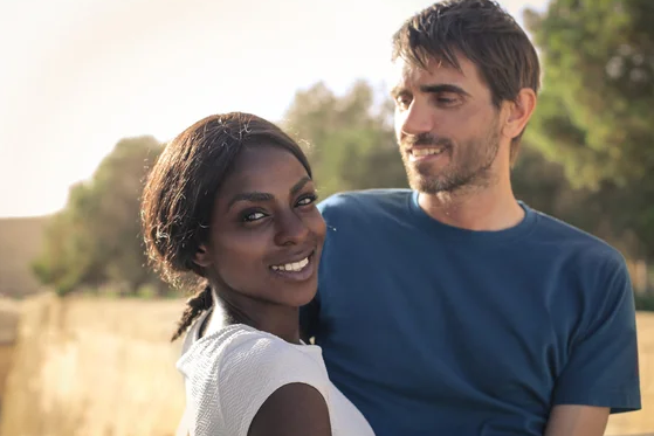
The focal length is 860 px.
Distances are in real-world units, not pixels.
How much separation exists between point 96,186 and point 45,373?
7.39 metres

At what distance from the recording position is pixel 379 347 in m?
2.39

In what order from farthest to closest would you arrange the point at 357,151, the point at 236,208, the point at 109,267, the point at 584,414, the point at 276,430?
the point at 109,267 → the point at 357,151 → the point at 584,414 → the point at 236,208 → the point at 276,430

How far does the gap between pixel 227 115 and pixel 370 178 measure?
21849mm

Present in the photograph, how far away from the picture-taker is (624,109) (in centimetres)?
1131

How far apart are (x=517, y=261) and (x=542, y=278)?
0.09 m

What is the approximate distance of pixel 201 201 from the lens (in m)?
1.61

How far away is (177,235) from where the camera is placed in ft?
5.40

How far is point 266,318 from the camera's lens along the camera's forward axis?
1.63 metres

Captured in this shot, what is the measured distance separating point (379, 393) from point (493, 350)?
1.09 feet

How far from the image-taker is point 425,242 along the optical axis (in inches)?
97.6

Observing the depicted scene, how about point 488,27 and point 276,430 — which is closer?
point 276,430

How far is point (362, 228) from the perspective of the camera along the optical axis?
2548 millimetres

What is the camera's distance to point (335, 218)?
102 inches

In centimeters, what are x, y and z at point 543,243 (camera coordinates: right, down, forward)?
(61, 7, 245)

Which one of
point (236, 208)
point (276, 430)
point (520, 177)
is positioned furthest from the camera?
point (520, 177)

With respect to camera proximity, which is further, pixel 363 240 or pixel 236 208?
pixel 363 240

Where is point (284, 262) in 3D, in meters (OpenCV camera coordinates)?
(-0.08, 0.08, 1.62)

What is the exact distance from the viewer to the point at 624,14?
11.4 metres

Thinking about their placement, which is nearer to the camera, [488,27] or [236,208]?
[236,208]

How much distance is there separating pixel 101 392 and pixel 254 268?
88.3 ft

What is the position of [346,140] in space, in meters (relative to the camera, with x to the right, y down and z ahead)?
(0.58, -2.27, 25.32)

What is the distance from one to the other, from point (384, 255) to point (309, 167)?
2.42ft
